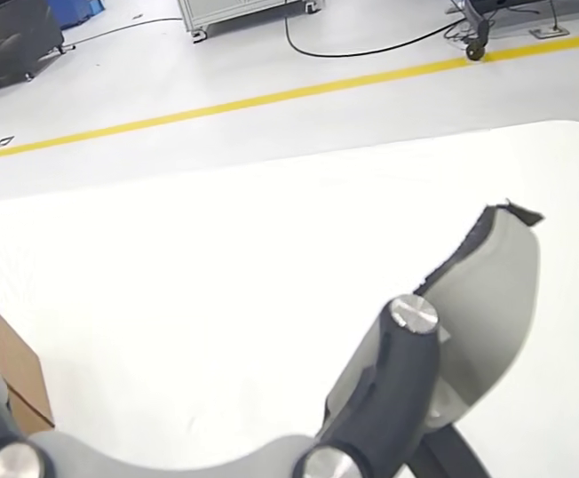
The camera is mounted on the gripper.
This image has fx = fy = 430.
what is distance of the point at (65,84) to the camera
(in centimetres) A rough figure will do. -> roughly 314 centimeters
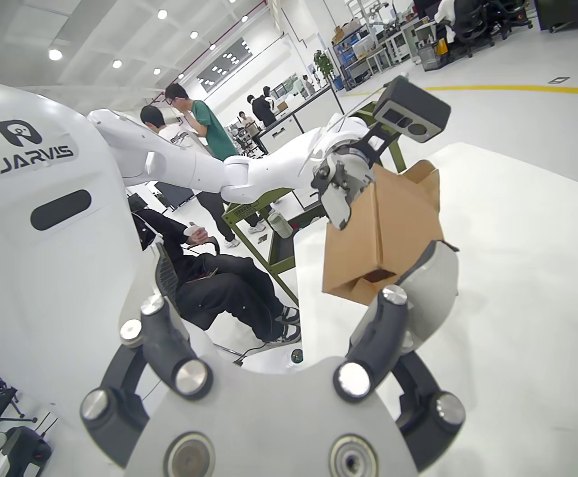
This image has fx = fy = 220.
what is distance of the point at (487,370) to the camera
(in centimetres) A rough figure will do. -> roughly 26 centimeters
